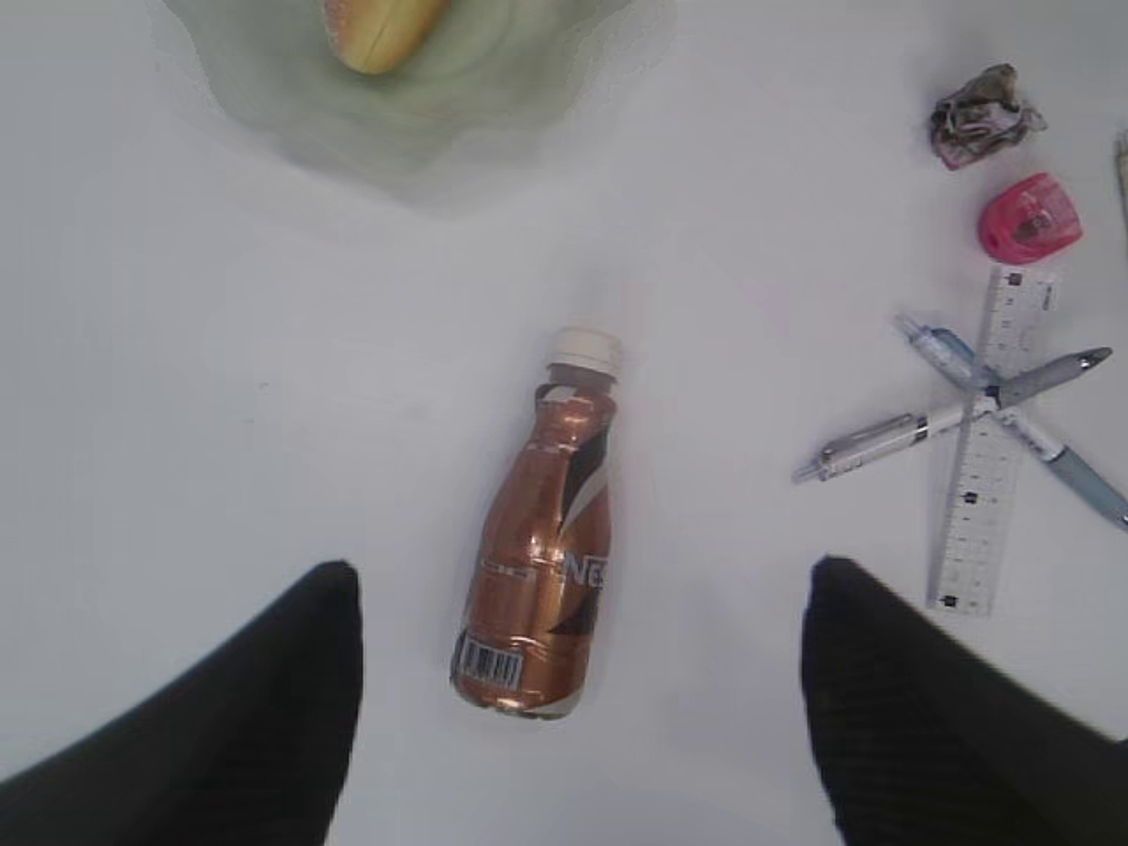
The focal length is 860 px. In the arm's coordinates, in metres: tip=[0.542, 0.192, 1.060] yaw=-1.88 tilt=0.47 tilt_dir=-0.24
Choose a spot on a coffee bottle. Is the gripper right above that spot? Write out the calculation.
Coffee bottle: at (538, 571)
Where the gripper would land: (589, 526)
Error right in the image: about -0.021 m
Error up in the image: about -0.018 m
Image right, in the arm's axes = (cos(yaw), sin(yaw)) = (cos(-1.88), sin(-1.88)) = (-0.304, -0.953)
Image up, in the arm's axes = (-sin(yaw), cos(yaw)) = (0.953, -0.304)
Move = error right * image right + error up * image up = -0.021 * (-0.304, -0.953) + (-0.018) * (0.953, -0.304) = (-0.011, 0.025) m
Goal = tip + move = (0.542, 0.192) + (-0.011, 0.025) = (0.531, 0.217) m
Length of the move = sqrt((-0.011)^2 + 0.025^2) = 0.027 m
Lined up (within 0.02 m)? 0.027 >= 0.02, so no
